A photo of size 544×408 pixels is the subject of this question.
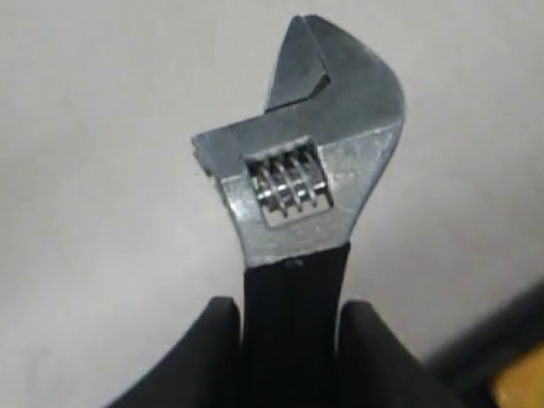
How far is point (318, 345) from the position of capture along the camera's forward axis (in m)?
0.105

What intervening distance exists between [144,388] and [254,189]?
3.7 cm

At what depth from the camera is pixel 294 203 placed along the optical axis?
10.3cm

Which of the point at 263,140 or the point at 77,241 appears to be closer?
the point at 263,140

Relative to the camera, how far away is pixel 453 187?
0.808 ft

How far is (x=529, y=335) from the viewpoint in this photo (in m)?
0.216

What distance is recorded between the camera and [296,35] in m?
0.120

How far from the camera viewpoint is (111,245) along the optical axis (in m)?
0.250

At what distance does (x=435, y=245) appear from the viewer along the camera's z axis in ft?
0.805

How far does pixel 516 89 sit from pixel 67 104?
0.185 metres

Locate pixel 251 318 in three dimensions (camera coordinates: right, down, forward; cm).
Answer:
(-0.4, 2.0, 10.5)

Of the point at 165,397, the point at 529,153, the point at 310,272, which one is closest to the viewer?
the point at 165,397

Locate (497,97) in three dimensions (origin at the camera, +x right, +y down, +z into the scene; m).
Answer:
(0.092, -0.043, 0.248)

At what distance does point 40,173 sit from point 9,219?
0.074 ft

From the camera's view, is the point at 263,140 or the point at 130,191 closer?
the point at 263,140

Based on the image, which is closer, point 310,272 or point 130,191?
point 310,272

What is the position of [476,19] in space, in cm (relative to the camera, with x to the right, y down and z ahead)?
(8.4, -7.6, 25.0)

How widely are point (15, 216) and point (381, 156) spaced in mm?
192

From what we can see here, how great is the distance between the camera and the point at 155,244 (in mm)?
249

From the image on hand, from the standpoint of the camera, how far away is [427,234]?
0.246 meters

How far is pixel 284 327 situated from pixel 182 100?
0.548 feet

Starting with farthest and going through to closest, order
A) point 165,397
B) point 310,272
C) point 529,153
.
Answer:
point 529,153, point 310,272, point 165,397
